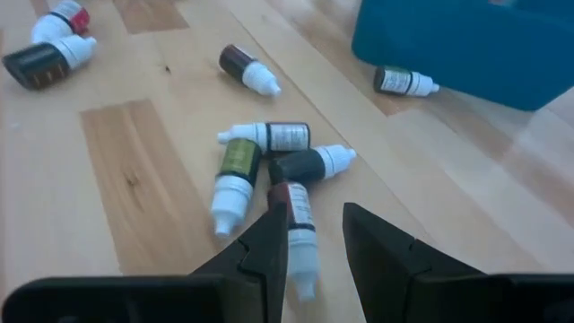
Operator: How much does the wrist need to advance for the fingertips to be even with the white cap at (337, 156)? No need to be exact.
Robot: It's 5 centimetres.
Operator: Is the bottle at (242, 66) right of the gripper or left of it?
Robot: Left, no doubt.
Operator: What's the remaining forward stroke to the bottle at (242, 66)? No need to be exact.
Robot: 10 centimetres.
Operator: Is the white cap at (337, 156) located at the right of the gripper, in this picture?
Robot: yes
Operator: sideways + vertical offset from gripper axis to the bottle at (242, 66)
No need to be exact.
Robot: The gripper should go 4 centimetres left and 5 centimetres up.
